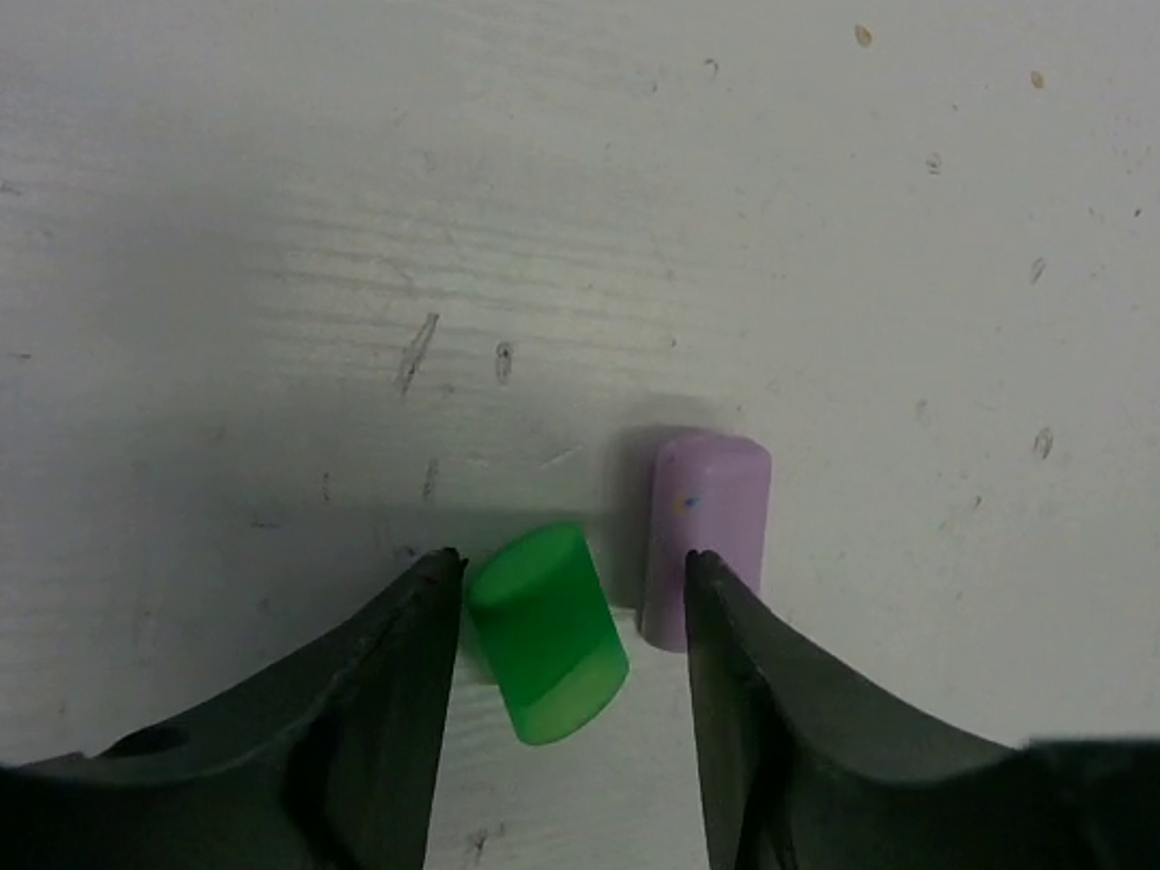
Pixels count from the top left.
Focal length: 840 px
### In the real world, how wide is the green cap located at <538, 606>?
About 2.3 cm.

### Length of the green cap located at <538, 606>?
Looks like 3.5 cm.

### What's the camera depth reading for the purple cap located at <709, 501>?
That's 15.4 cm.

